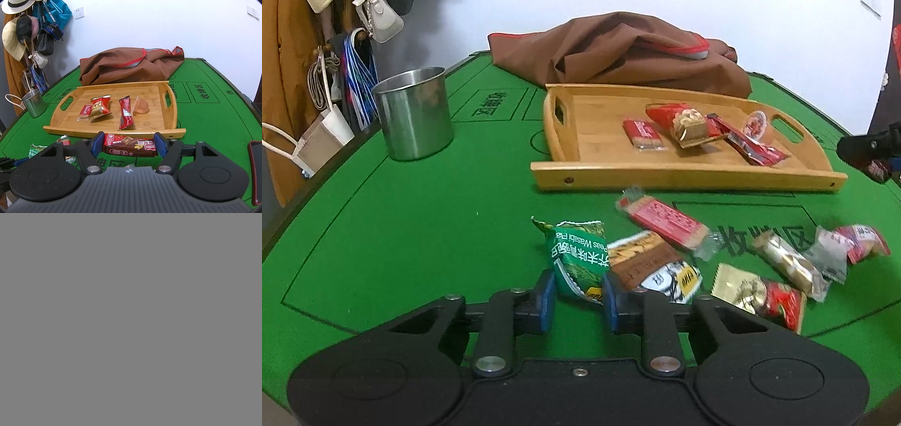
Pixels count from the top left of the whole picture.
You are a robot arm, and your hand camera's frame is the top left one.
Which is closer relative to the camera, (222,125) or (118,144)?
(118,144)

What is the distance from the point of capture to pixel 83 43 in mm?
858

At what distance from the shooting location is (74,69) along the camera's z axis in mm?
840

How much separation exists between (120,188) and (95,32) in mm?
986

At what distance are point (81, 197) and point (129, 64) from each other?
0.431 metres

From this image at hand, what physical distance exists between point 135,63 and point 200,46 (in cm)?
63.4

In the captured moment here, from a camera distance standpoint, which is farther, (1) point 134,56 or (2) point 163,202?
(1) point 134,56

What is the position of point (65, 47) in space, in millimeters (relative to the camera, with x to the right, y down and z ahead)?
(-565, -508, 892)

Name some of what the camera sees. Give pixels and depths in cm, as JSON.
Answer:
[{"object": "red sachet", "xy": [125, 113], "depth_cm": 30.2}, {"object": "peanut packet", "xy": [100, 106], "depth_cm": 31.6}, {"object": "jelly cup", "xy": [141, 107], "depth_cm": 31.9}, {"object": "Biscoff biscuit", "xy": [85, 112], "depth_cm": 34.7}, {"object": "wooden tray", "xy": [172, 129], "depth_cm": 24.2}, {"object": "brown chocolate bar", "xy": [129, 146], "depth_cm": 12.4}]

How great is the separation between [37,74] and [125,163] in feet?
2.952

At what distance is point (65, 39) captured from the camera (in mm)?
849

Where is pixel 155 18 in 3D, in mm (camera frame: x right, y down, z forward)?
(179, -589, 673)

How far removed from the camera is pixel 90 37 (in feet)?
2.701

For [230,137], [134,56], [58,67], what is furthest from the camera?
[58,67]

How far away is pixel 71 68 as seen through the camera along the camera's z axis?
100.7 centimetres

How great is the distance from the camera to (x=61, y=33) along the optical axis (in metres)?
0.626

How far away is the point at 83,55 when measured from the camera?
3.011ft

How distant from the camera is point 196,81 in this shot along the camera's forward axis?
1.555ft
